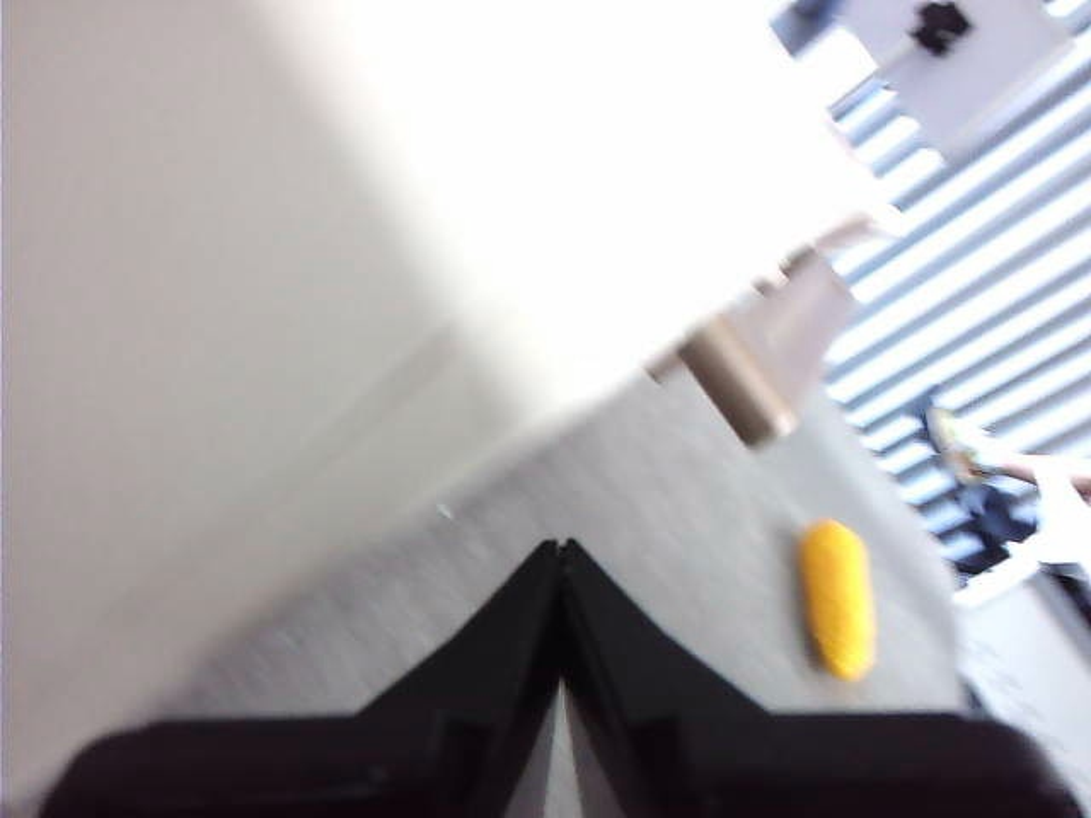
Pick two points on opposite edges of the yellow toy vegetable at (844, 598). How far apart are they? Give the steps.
Real size ≈ 4.3 cm
Edges: (807, 603), (869, 596)
Apparent size = √((869 − 807)² + (603 − 596)²) = 62 px
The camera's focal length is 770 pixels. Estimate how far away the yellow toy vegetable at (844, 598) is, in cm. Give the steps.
Depth = focal length × real size / apparent size = 770 × 4.3 / 62 = 53.4 cm
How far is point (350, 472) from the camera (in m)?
0.120
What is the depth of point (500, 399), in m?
0.116
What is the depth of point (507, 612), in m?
0.102
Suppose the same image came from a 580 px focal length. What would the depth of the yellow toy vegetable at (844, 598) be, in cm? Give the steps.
Depth = focal length × real size / apparent size = 580 × 4.3 / 62 = 40.2 cm
